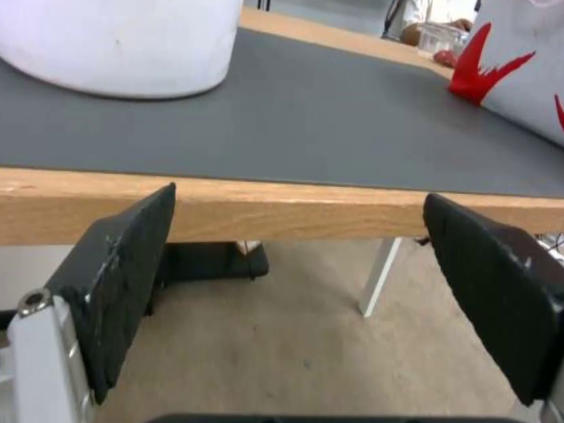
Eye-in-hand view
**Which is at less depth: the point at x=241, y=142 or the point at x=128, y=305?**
the point at x=128, y=305

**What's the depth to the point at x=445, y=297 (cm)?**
152.5 cm

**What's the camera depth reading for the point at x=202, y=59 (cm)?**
25.7 cm

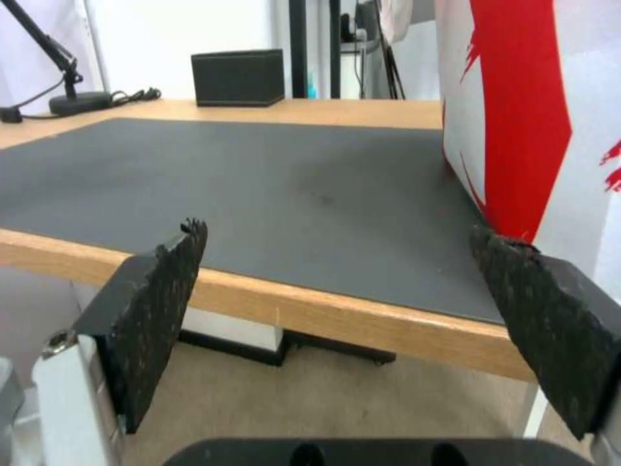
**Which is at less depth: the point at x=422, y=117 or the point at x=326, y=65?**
the point at x=422, y=117

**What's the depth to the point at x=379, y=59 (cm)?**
268.9 cm

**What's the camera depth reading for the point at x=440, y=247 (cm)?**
26.7 cm

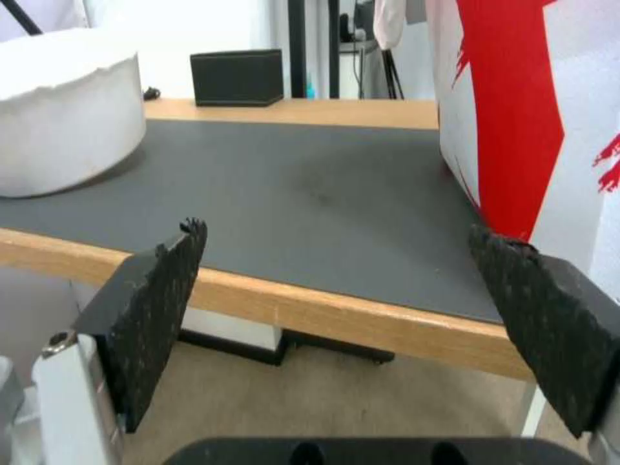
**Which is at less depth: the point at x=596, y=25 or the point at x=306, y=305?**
the point at x=596, y=25

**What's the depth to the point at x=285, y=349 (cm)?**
128.3 cm

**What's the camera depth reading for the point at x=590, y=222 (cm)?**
16.0 cm

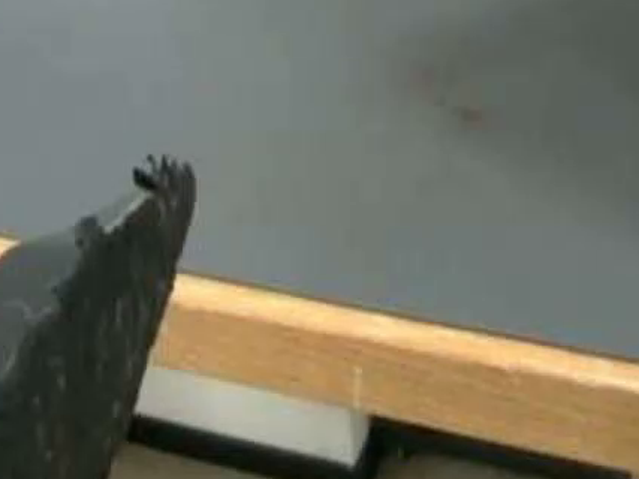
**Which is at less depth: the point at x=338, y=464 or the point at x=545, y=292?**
the point at x=545, y=292

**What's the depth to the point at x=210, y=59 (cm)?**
43.4 cm

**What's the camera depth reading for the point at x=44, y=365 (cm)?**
9.3 cm

